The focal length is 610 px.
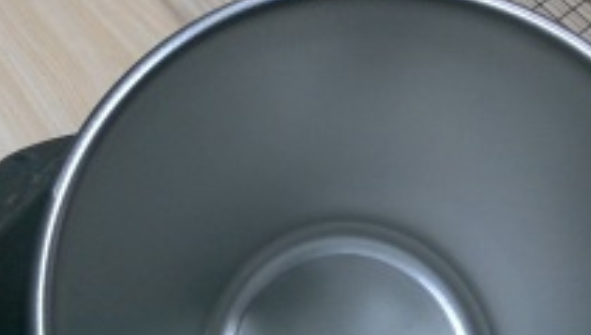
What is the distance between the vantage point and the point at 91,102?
0.300 meters

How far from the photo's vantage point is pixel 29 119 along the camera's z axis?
0.970ft

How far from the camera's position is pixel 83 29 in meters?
0.320

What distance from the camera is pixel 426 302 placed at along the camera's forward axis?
99 millimetres

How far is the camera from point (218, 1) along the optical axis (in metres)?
0.328

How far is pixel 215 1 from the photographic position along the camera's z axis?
32.8cm
